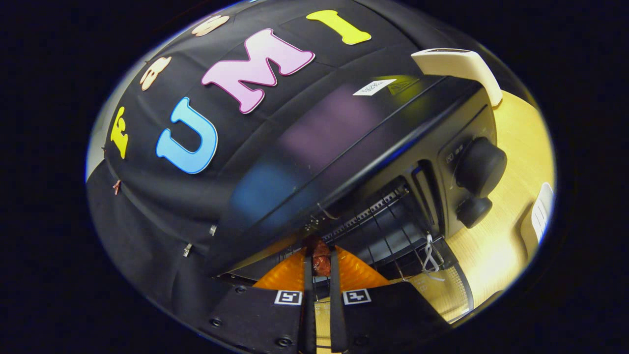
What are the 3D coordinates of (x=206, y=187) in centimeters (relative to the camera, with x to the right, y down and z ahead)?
(-50.4, 2.0, 59.3)

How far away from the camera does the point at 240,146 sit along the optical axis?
537 mm

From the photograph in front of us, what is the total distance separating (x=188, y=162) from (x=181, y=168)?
0.202ft

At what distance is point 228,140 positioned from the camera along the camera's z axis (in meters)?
0.515

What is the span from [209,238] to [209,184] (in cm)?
39.4

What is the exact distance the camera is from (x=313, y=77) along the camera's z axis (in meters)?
0.433

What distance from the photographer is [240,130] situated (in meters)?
0.504

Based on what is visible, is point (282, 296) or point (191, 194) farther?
point (191, 194)

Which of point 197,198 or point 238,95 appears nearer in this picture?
point 238,95

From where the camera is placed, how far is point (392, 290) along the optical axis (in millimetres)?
60

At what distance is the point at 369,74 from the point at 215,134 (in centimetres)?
63.0

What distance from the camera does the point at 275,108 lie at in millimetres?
481

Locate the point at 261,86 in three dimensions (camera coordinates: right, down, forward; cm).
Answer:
(-19.6, -37.7, 42.6)

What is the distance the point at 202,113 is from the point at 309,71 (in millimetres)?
428

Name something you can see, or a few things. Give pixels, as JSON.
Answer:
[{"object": "open toaster oven", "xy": [373, 162]}, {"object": "reddish food", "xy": [322, 259]}, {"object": "knobs", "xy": [480, 165]}]

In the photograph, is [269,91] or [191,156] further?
[191,156]

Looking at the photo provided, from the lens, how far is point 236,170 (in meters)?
0.587

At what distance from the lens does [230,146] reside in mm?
529
